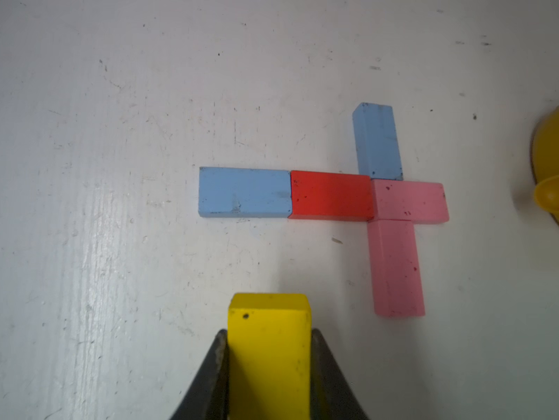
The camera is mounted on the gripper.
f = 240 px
In the real scene, the point at (x=425, y=323) and the point at (x=56, y=403) are separated by 23.0 cm, point to point.
Measured from the camera, the point at (x=474, y=254) is 20.0 cm away.
Measured from the camera, the point at (x=425, y=323) is 17.6 cm away.
From the viewpoint of this photo, the point at (x=325, y=326) is 16.0 cm away.
As far as I can tell, the point at (x=266, y=401) is 8.3 cm from the camera.
